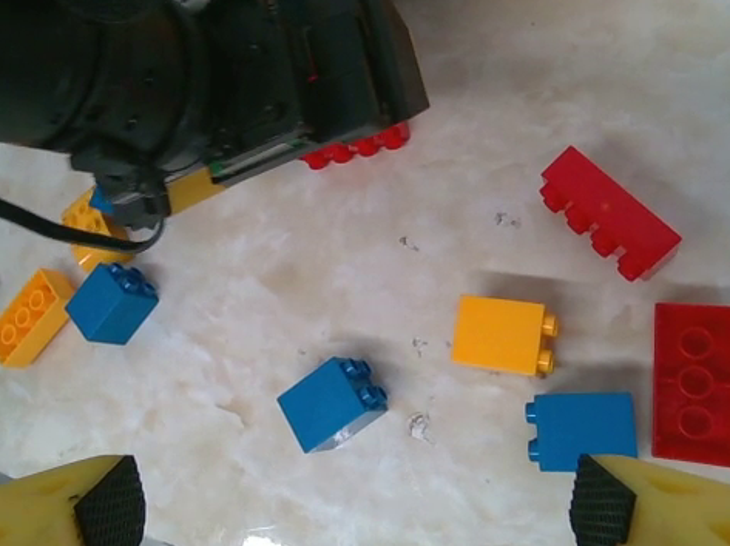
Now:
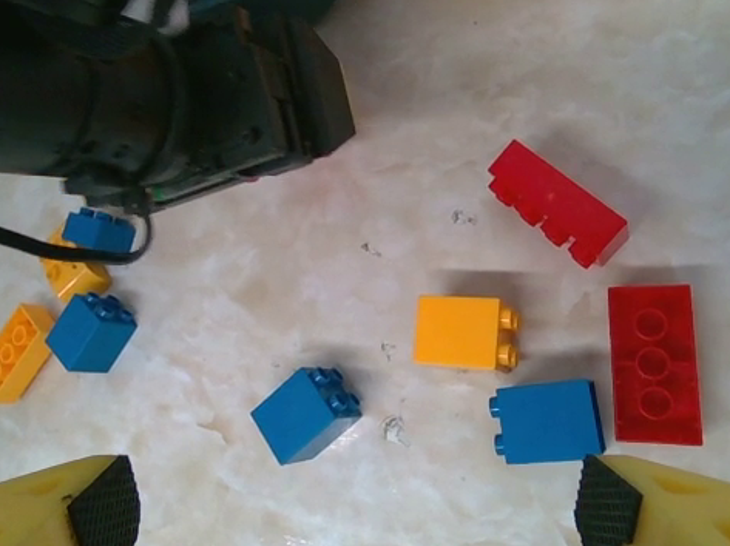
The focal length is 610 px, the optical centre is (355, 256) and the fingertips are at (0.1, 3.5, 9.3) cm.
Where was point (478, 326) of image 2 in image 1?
[520, 330]
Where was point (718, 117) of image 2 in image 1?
out of view
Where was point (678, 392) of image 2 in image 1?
[719, 413]
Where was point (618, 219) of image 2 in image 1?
[672, 235]
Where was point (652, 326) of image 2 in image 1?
[697, 345]
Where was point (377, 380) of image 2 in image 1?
[406, 375]
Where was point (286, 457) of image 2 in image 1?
[310, 445]
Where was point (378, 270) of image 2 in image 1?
[416, 265]
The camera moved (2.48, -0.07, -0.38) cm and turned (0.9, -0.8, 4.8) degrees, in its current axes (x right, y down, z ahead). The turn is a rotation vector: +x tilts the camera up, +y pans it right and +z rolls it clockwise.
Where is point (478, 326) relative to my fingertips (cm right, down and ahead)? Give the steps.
Match in image 1: (520, 330)
Lens distortion: small
Corrected for the turn = (520, 330) rotated by (-0.9, 0.8, -4.8) degrees = (536, 326)
Shift in x = 536 − 478 = 58 px
Pixels from centre = 536 − 355 = 181 px
Depth = (focal length × move right − pixels from centre × move ahead) / shift = (610 × 2.48 − 181 × (-0.38)) / 58 = (1512.8 − (-68.78)) / 58 = 1581.58 / 58 = 27.3 cm
Right of the camera = (x − centre x) × depth / focal length = (478 − 355) × 27.3 / 610 = 5.5 cm
Down from the camera = (y − centre y) × depth / focal length = (326 − 256) × 27.3 / 610 = 3.1 cm
From the fingertips = (right, down, depth) − fingertips = (5.5, 3.1, 27.3) − (0.1, 3.5, 9.3) = (5.4, -0.4, 18.0) cm
Would the fingertips close on that exact spot? no
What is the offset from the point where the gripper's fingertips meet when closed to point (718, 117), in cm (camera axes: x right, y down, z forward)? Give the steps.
Match in image 1: out of view, so can't triangulate
Estimated depth ≈ 27.3 cm
Right of the camera ≈ 16.5 cm
Down from the camera ≈ -6.3 cm
From the fingertips = (right, down, depth) − fingertips = (16.5, -6.3, 27.3) − (0.1, 3.5, 9.3) = (16.4, -9.8, 18.0) cm
Would the fingertips close on that exact spot? no
